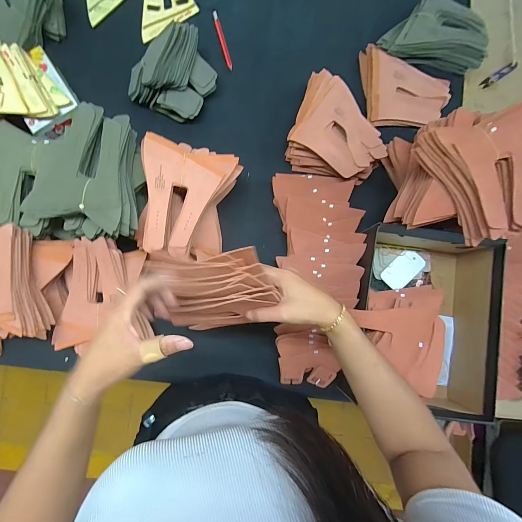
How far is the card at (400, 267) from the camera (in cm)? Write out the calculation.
Edges: (387, 286), (420, 254)
True size ~ 9.8 cm
Apparent size = sqrt((420 - 387)**2 + (286 - 254)**2) = 46 px
Focal length ~ 290 px
Distance from the camera = focal length * true size / apparent size = 290 * 9.8 / 46 = 61.8 cm
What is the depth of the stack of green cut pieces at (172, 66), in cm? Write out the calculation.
Edges: (195, 26), (142, 106)
True size ~ 20.3 cm
Apparent size = sqrt((195 - 142)**2 + (106 - 26)**2) = 96 px
Distance from the camera = focal length * true size / apparent size = 290 * 20.3 / 96 = 61.3 cm
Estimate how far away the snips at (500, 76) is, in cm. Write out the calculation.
Edges: (479, 87), (518, 62)
True size ~ 11.1 cm
Apparent size = sqrt((518 - 479)**2 + (87 - 62)**2) = 46 px
Distance from the camera = focal length * true size / apparent size = 290 * 11.1 / 46 = 70.0 cm
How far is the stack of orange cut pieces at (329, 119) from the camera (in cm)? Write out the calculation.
Edges: (324, 68), (324, 176)
True size ~ 22.9 cm
Apparent size = 176 - 68 = 108 px
Distance from the camera = focal length * true size / apparent size = 290 * 22.9 / 108 = 61.5 cm
